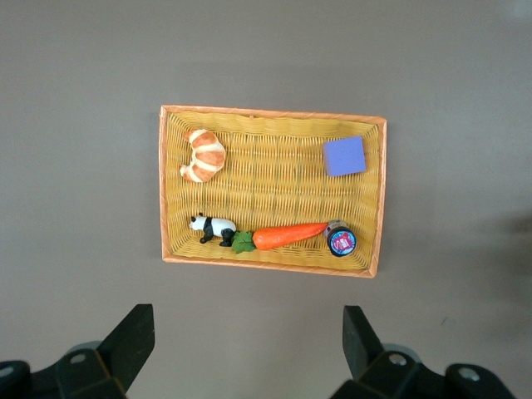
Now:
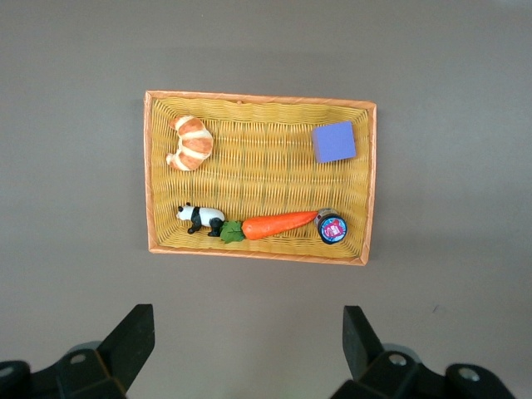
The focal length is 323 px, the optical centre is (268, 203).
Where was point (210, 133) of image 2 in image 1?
[223, 146]
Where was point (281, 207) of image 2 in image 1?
[291, 218]
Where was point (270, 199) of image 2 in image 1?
[281, 211]
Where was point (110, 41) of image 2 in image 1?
[127, 56]
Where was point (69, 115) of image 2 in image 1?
[87, 127]
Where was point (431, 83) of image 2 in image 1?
[442, 97]
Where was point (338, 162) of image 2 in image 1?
[348, 175]
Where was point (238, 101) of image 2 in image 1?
[251, 116]
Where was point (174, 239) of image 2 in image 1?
[187, 249]
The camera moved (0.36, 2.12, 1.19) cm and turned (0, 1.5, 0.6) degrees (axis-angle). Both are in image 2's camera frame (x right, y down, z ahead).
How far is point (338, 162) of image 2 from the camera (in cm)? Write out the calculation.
Match in image 1: (348, 175)
Lens distortion: small
With the camera's turn undone = (348, 175) rotated by (0, -1.5, -0.6) degrees = (339, 174)
Parallax in y = 174 - 162 = 12 px
Pixels from centre = 174 - 203 = -29 px
Depth = (focal length * move down - pixels from centre * move ahead) / parallax = (323 * 2.12 - (-29) * 1.19) / 12 = (684.76 - (-34.51)) / 12 = 719.27 / 12 = 59.9 cm
